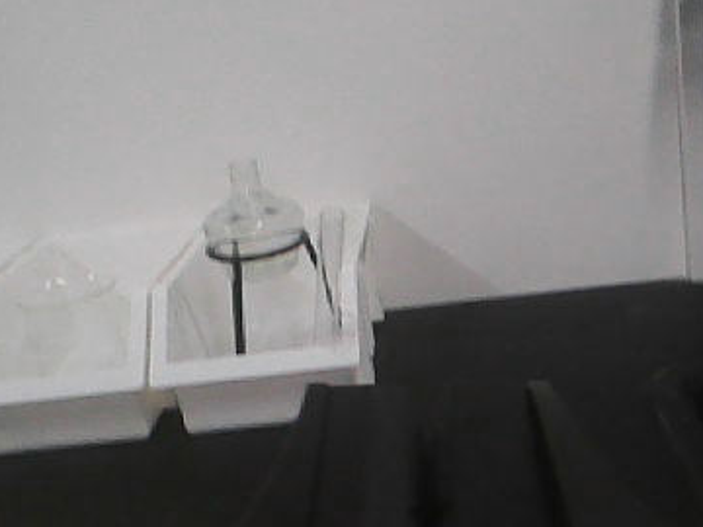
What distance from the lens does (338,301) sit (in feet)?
2.391

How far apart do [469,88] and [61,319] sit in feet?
1.287

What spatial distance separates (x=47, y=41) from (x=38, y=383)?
322 millimetres

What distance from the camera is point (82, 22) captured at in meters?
0.867

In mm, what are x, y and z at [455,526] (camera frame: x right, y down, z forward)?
(10, 24, 91)

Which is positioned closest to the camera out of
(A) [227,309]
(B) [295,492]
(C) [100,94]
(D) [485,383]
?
(B) [295,492]

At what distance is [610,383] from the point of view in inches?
28.31

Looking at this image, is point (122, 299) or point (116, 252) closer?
point (122, 299)

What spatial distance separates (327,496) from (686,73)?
80.4 centimetres

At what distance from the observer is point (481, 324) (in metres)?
0.856

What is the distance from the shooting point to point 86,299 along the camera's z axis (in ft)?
2.553

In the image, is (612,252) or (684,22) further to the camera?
(612,252)

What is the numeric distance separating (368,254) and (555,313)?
0.576 feet

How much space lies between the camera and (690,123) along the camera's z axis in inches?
32.73

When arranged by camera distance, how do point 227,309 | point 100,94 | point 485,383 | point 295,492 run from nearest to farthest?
point 295,492 → point 485,383 → point 227,309 → point 100,94

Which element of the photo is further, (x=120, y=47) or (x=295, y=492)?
(x=120, y=47)

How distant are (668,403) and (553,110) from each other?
11.74 inches

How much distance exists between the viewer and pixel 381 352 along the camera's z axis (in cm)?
83.8

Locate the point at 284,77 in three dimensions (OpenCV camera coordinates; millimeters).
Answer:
(-61, -168, 866)

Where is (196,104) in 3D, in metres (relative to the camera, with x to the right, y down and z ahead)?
(-0.140, -0.145, 0.881)

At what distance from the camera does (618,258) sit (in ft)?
2.927

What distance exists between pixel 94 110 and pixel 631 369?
523 mm

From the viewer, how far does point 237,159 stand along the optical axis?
89.4cm
